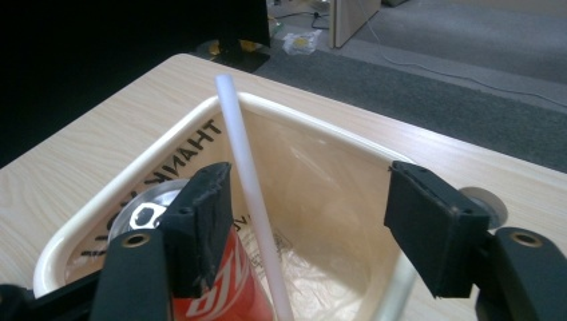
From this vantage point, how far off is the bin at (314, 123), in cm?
18.0 centimeters

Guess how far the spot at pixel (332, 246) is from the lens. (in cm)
26.7 centimeters

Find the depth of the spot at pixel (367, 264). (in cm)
25.0 centimeters

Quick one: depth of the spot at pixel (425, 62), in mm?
1553 millimeters

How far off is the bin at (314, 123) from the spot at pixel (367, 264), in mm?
142 millimeters

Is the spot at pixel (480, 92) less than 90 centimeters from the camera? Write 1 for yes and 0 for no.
0

